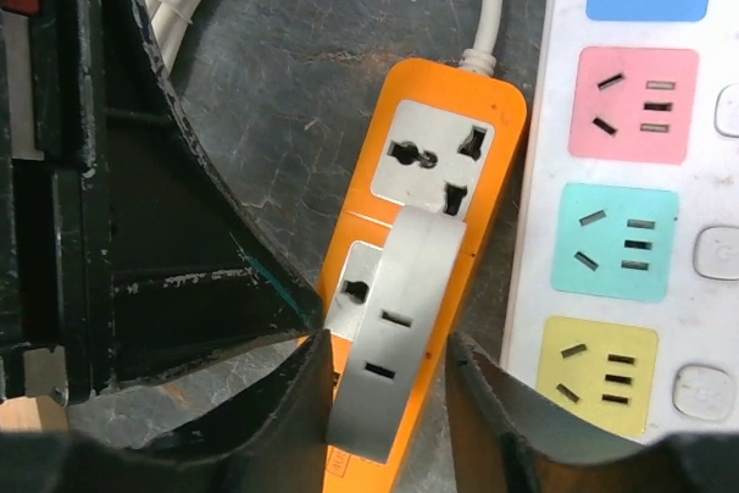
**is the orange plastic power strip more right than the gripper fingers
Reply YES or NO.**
YES

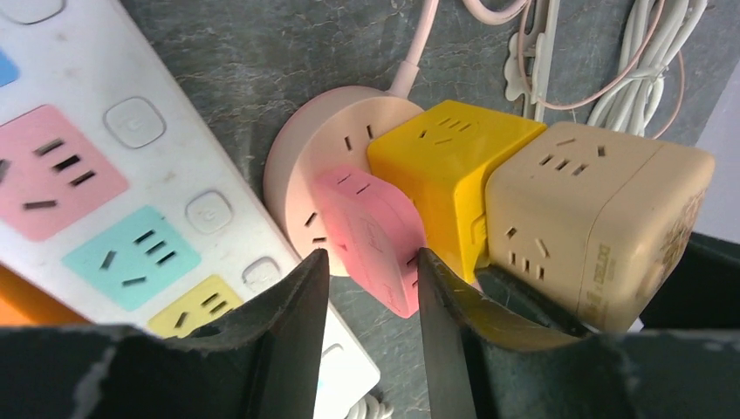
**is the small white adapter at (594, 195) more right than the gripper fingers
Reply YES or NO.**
YES

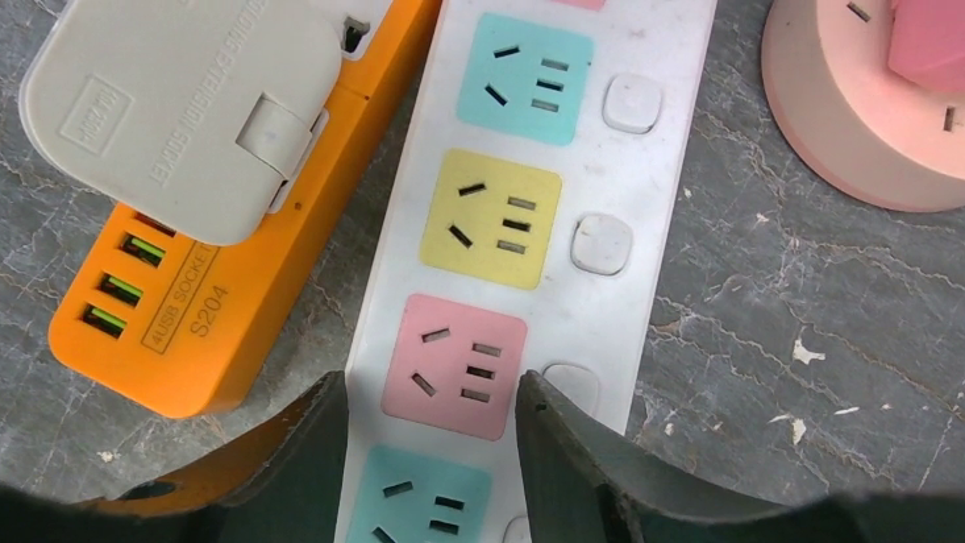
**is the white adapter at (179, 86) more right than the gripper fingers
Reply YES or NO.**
NO

